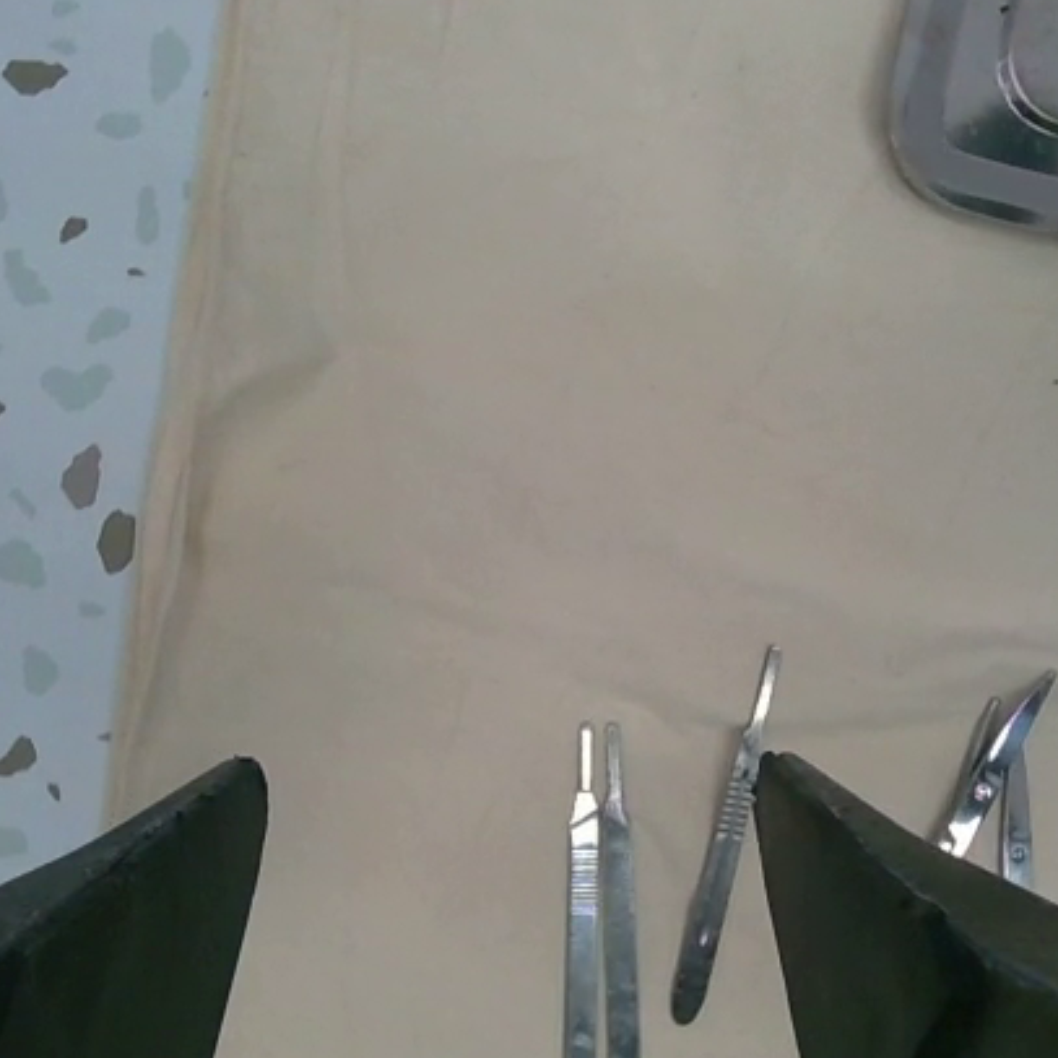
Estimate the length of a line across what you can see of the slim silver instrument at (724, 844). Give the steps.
Physical size ≈ 13.6 cm
Edges: (680, 1022), (774, 644)
Apparent size = √((774 − 680)² + (1022 − 644)²) = 390 px
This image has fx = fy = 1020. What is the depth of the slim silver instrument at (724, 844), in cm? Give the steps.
Depth = focal length × physical size / apparent size = 1020 × 13.6 / 390 = 35.6 cm
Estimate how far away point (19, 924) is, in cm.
8.7
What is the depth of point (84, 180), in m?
0.317
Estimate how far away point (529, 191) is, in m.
0.321
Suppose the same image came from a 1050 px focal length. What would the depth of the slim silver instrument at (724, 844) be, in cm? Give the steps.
Depth = focal length × physical size / apparent size = 1050 × 13.6 / 390 = 36.6 cm
